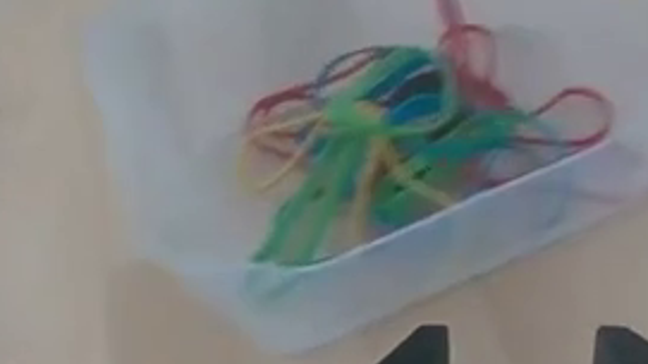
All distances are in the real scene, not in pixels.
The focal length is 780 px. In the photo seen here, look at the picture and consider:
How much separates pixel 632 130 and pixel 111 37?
0.894 ft

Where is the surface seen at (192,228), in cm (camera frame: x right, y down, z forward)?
(-5.4, 2.1, 34.4)

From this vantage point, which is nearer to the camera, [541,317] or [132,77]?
[541,317]

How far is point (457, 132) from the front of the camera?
1.008ft

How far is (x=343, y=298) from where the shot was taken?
304mm

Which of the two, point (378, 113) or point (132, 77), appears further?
point (132, 77)

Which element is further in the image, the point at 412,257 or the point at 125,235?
the point at 125,235

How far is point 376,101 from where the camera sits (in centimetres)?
32.8

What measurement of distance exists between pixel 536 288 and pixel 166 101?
0.20 m

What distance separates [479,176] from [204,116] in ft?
0.47

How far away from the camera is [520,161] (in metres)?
0.32

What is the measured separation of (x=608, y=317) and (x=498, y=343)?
4.2 cm

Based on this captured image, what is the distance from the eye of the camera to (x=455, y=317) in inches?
11.36

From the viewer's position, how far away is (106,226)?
0.35 metres

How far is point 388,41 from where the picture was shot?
39.1cm

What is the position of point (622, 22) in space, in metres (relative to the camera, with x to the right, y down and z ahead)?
(0.145, -0.077, 0.366)

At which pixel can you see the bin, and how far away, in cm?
(398, 87), 33.0 cm

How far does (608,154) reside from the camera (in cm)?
31.6
